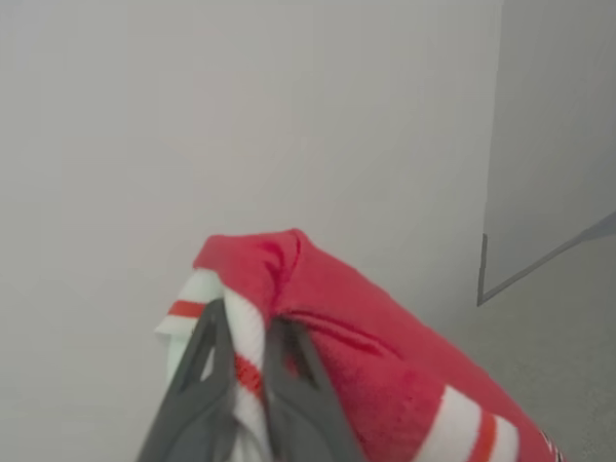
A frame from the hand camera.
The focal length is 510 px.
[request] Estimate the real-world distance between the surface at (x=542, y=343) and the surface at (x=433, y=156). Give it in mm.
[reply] 225mm
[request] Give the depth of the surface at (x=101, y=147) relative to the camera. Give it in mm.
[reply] 347mm
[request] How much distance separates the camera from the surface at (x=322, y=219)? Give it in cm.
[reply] 50.3cm
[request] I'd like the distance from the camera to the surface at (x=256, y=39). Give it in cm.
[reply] 38.6cm
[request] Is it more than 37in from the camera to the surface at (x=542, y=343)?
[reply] No
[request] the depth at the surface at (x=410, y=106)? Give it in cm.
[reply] 51.0cm
